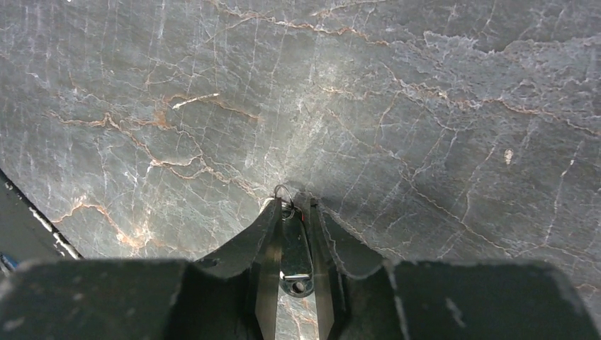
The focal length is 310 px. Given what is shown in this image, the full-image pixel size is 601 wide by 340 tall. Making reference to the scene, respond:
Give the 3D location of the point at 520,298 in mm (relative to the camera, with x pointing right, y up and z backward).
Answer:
(23, -13, -31)

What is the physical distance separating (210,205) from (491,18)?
0.161 m

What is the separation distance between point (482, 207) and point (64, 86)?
26.5 cm

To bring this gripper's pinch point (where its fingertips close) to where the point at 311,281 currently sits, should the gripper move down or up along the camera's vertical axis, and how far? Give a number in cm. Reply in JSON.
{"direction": "down", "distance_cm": 4.1}

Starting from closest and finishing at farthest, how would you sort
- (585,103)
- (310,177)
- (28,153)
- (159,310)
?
(159,310) < (585,103) < (310,177) < (28,153)

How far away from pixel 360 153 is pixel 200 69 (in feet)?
0.325

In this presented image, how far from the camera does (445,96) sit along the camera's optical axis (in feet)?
0.415

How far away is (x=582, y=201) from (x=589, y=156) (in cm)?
1.7

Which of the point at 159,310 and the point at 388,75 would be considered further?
the point at 388,75

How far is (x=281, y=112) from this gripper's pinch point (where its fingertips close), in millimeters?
47

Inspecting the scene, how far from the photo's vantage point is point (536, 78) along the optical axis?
0.114 m

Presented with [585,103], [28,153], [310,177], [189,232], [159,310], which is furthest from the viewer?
[28,153]

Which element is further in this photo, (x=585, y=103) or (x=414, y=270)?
(x=585, y=103)

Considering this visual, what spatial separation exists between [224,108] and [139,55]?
0.068 m

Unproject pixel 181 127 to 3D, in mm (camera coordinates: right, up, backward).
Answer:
(-69, 26, -179)

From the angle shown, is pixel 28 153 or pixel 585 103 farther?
pixel 28 153

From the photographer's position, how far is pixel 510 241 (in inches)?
4.93

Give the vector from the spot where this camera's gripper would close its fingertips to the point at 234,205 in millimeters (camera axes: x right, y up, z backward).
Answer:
(-35, -3, -24)

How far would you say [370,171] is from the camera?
5.61 inches

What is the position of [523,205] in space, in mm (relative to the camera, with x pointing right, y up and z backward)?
(90, -14, -122)

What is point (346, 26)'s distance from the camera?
0.137 m

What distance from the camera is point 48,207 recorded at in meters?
0.240

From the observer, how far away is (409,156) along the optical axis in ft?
0.443

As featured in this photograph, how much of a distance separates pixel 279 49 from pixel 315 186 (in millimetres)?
70

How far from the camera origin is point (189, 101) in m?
0.175

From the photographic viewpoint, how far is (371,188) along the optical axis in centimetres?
14.3

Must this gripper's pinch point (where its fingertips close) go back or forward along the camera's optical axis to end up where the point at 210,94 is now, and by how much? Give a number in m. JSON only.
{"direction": "forward", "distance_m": 0.019}
